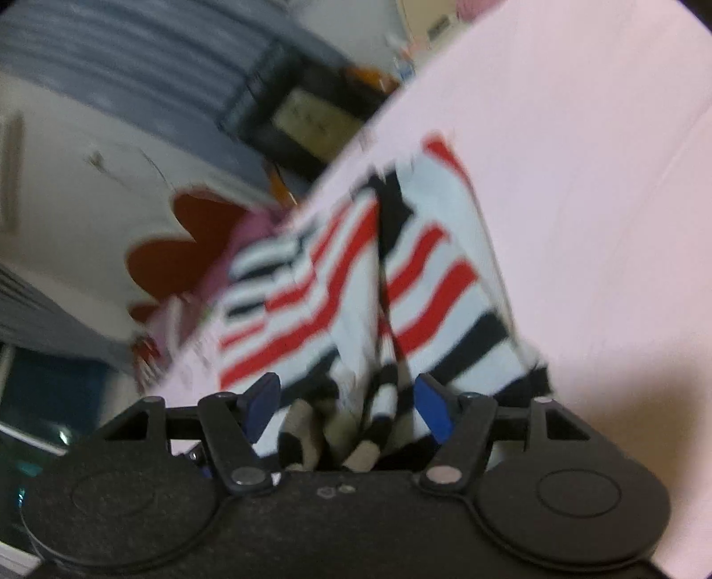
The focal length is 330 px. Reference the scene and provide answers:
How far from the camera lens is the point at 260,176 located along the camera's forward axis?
1.460 metres

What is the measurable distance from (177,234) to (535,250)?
191.8 cm

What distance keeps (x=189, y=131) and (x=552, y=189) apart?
1.532m

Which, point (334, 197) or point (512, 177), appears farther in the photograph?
point (334, 197)

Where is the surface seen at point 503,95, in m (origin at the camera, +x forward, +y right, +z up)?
(0.189, 0.112, 0.154)

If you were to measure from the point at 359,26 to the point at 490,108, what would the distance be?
1.373 m

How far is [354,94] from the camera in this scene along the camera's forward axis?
1086 millimetres

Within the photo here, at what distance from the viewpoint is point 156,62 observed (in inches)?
36.63

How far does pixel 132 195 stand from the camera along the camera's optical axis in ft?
4.812

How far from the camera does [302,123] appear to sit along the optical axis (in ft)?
3.683

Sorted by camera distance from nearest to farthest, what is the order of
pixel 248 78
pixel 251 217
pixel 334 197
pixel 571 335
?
pixel 571 335, pixel 334 197, pixel 248 78, pixel 251 217

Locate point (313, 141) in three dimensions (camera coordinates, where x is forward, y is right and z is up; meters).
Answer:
(1.164, -0.145, 0.632)

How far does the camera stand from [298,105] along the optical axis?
1085 mm

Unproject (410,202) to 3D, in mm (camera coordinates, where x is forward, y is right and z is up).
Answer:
(218, 40, 71)

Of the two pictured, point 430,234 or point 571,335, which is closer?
point 571,335

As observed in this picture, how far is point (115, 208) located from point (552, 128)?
79.97 inches

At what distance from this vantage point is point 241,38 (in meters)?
0.950

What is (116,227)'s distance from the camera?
5.176ft

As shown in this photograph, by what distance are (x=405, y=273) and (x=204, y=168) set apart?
5.316 feet

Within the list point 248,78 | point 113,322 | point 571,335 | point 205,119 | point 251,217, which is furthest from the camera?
point 113,322

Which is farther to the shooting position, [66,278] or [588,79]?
[66,278]

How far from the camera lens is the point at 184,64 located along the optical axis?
98.5 cm

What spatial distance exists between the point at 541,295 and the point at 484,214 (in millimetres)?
64
